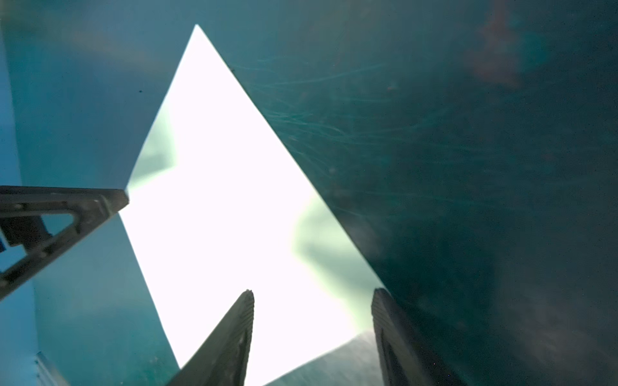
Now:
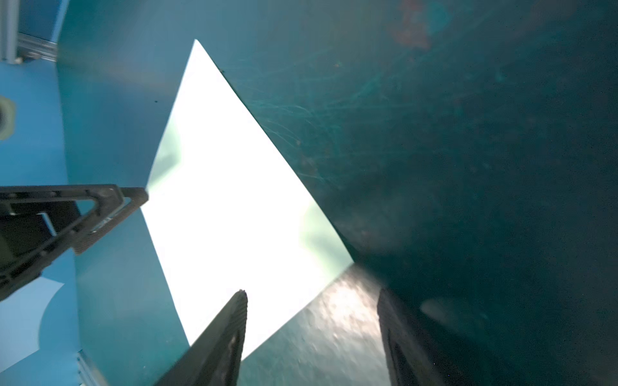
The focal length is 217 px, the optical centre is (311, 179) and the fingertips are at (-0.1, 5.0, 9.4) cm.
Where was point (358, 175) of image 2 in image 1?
[408, 220]
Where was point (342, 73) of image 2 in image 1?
[397, 98]
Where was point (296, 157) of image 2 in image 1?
[328, 186]
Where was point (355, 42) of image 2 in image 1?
[418, 64]
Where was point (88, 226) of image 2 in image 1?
[65, 246]
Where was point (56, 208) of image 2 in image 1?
[14, 224]
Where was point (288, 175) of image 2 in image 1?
[310, 197]
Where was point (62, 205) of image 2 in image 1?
[22, 219]
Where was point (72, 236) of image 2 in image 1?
[44, 259]
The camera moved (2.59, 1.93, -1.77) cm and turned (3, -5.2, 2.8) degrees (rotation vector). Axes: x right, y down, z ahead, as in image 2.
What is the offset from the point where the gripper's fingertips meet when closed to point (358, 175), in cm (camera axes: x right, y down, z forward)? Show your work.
In image 1: (408, 220)
Lens distortion: small
With the camera's turn undone = (408, 220) rotated by (-3, 5.2, -2.8) degrees = (436, 229)
Disparity in x = 436 − 358 = 78 px
Pixels from centre = 436 − 311 = 125 px
Depth = (focal length × move right − pixels from centre × move ahead) / disparity = (217 × 2.59 − 125 × (-1.77)) / 78 = (562.03 − (-221.25)) / 78 = 783.28 / 78 = 10.0 cm
Right of the camera = (x − centre x) × depth / focal length = (358 − 311) × 10.0 / 217 = 2.2 cm
Down from the camera = (y − centre y) × depth / focal length = (175 − 179) × 10.0 / 217 = -0.2 cm
From the fingertips = (right, down, depth) − fingertips = (2.2, -0.2, 10.0) − (-0.1, 5.0, 9.4) = (2.3, -5.2, 0.6) cm
Between the fingers? no
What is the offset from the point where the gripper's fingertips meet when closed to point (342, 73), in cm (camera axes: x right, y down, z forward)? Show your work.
In image 1: (397, 98)
Lens distortion: small
With the camera's turn undone = (397, 98) rotated by (-3, 5.2, -2.8) degrees = (415, 103)
Disparity in x = 415 − 342 = 73 px
Pixels from centre = 415 − 311 = 104 px
Depth = (focal length × move right − pixels from centre × move ahead) / disparity = (217 × 2.59 − 104 × (-1.77)) / 73 = (562.03 − (-184.08)) / 73 = 746.11 / 73 = 10.2 cm
Right of the camera ≈ 1.5 cm
Down from the camera ≈ -4.7 cm
From the fingertips = (right, down, depth) − fingertips = (1.5, -4.7, 10.2) − (-0.1, 5.0, 9.4) = (1.6, -9.7, 0.8) cm
Between the fingers? no
